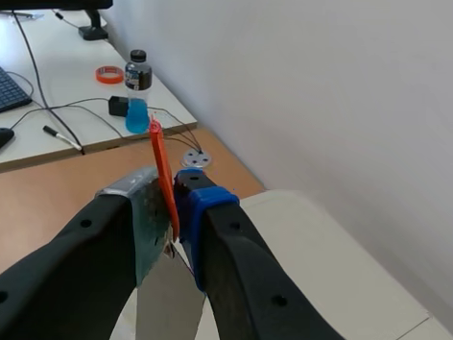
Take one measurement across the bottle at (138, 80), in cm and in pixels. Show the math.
True size ≈ 22.6 cm
Edges: (138, 50), (138, 133)
Apparent size = 133 - 50 = 83 px
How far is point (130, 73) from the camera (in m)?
0.930
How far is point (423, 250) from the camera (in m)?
0.617
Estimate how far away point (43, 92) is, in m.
1.130
